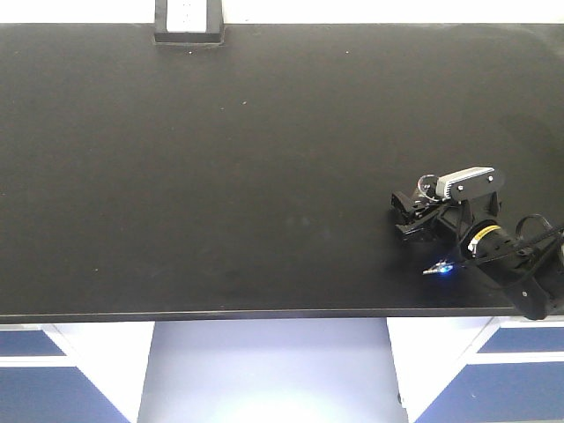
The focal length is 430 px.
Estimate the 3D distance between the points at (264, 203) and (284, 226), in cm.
5.5
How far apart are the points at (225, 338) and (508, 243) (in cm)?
100.2
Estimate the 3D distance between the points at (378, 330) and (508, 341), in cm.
66.3
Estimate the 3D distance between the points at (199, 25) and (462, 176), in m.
0.701
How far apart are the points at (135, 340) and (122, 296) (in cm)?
55.1
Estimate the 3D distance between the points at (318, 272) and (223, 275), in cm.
13.1
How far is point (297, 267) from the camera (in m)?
0.605
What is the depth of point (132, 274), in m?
0.594
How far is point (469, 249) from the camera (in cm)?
54.3
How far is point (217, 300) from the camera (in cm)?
56.7
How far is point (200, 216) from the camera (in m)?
0.658
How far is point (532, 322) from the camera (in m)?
0.658
